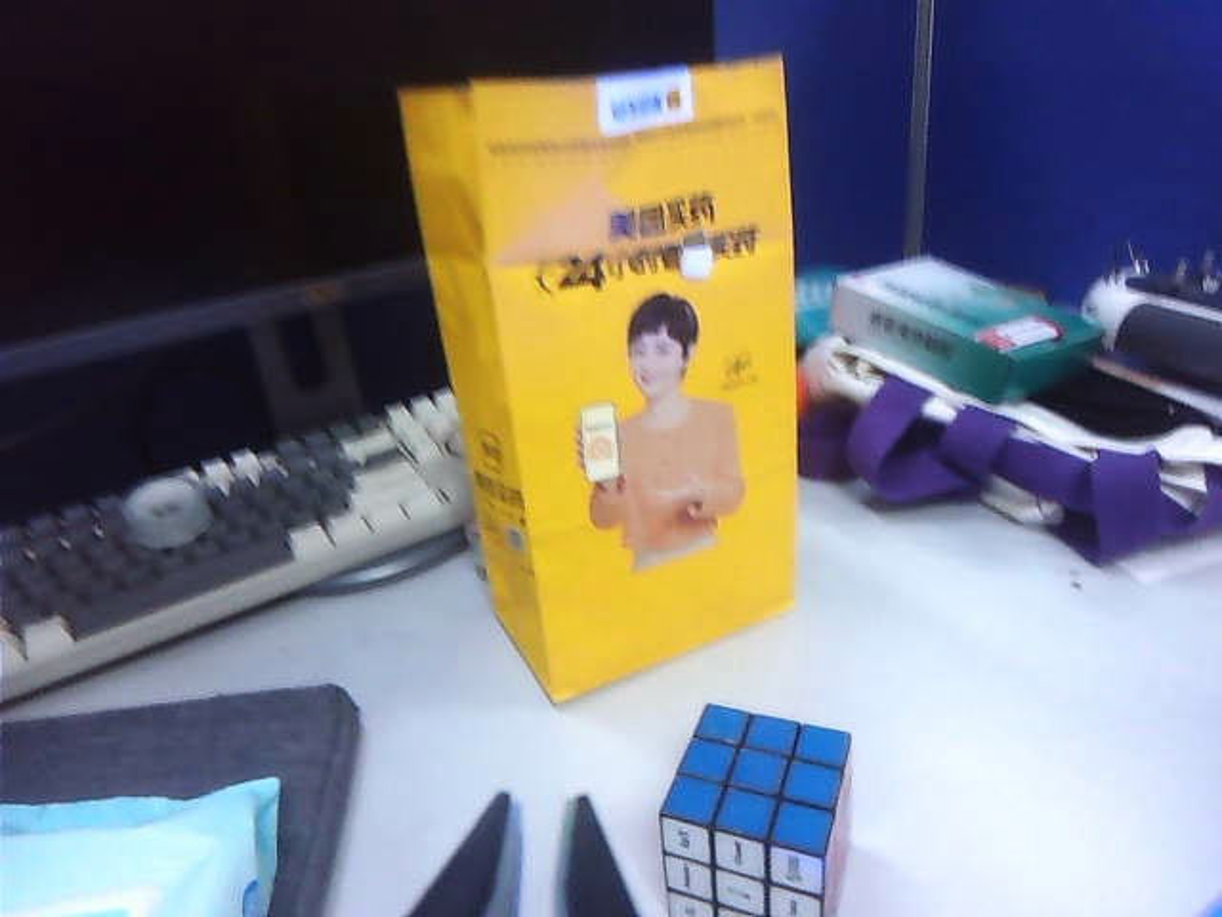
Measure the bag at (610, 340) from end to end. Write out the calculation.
Physical span ≈ 27.9 cm
Endpoints: (591, 78), (634, 669)
Span in pixels = sqrt((634 - 591)^2 + (669 - 78)^2) = 593 px
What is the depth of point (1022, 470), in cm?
52.3
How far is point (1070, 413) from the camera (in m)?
0.569
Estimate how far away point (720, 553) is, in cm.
44.8
